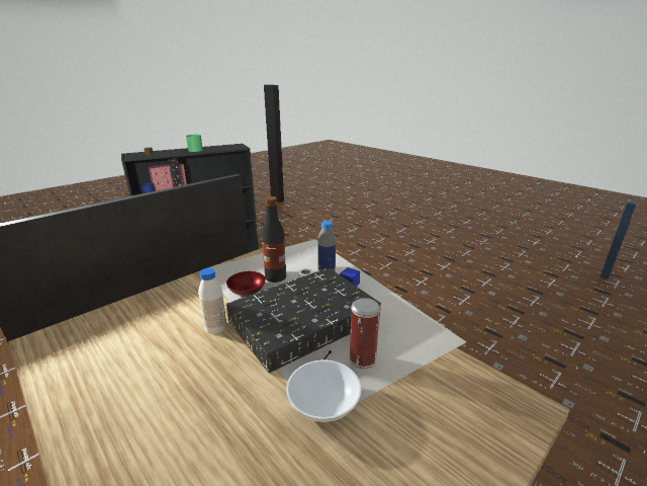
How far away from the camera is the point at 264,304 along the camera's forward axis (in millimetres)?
838

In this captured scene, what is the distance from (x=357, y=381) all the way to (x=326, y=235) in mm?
442

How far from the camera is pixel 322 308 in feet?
2.701

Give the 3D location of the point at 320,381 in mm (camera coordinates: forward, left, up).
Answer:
(685, 5, -255)

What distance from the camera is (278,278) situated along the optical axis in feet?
3.323

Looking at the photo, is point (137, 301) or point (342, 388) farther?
point (137, 301)

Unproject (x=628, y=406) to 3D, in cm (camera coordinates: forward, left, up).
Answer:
(148.5, -121.9, -65.3)

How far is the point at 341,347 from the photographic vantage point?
2.556 feet

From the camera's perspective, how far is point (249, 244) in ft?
9.230

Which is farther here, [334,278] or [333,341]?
[334,278]

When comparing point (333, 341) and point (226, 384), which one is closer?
point (226, 384)

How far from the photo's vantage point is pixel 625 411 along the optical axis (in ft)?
4.801

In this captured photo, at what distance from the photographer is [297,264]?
3.626 ft

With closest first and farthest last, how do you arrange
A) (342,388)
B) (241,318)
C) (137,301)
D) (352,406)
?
(352,406) → (342,388) → (241,318) → (137,301)

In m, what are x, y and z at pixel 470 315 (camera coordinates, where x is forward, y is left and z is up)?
(2.029, -0.804, -0.395)

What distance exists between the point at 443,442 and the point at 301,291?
0.435m

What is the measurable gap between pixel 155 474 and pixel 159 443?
1.96 inches

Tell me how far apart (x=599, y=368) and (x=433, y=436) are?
1545 millimetres

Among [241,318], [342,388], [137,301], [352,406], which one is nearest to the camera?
[352,406]

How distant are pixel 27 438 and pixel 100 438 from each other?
113.5cm

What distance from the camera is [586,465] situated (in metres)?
1.267

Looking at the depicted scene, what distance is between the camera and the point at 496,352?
1.764 metres

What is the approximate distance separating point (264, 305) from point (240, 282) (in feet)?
0.615
